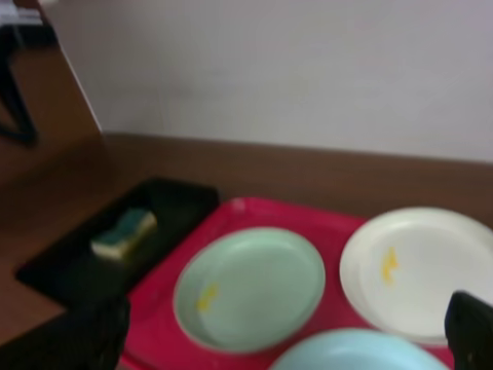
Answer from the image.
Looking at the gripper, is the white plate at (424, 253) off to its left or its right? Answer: Right.
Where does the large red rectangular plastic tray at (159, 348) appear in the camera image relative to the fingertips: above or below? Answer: Below.
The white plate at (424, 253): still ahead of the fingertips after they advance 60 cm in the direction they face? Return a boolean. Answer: False
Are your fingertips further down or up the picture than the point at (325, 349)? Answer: Up.
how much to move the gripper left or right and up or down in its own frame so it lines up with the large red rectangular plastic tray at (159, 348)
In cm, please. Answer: 14.1 cm left; 24.9 cm down.
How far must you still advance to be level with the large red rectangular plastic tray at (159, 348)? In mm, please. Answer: Approximately 186 mm.
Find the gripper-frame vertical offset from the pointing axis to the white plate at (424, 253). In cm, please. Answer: 17.6 cm down.
